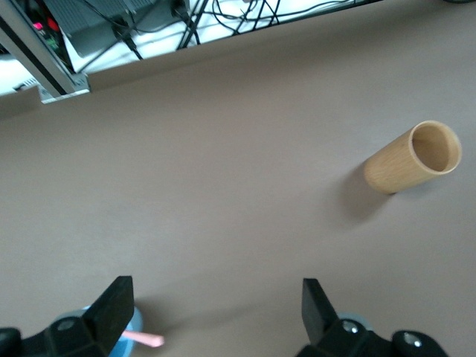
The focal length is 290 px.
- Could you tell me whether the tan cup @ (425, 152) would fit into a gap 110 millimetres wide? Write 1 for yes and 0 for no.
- 1
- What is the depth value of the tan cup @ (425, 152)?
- 18 inches.
